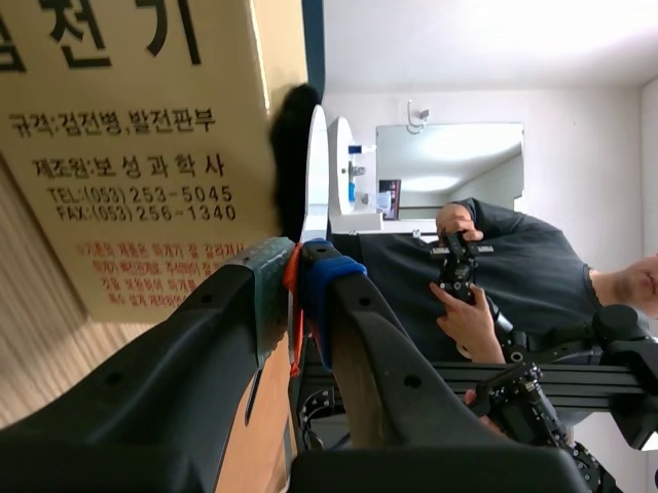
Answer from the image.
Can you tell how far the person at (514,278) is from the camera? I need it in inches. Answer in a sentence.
From where the picture was taken, the person at (514,278) is about 36.5 inches away.
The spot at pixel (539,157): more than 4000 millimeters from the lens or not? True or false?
False
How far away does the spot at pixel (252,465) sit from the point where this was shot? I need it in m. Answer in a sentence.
Looking through the camera, the spot at pixel (252,465) is about 0.460 meters away.
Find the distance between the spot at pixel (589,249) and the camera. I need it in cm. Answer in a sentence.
From where the picture was taken, the spot at pixel (589,249) is about 230.0 centimeters away.
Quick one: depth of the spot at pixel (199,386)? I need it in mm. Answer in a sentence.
In this image, the depth of the spot at pixel (199,386) is roughly 71 millimeters.
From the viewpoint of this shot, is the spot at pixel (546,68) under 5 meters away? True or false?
True
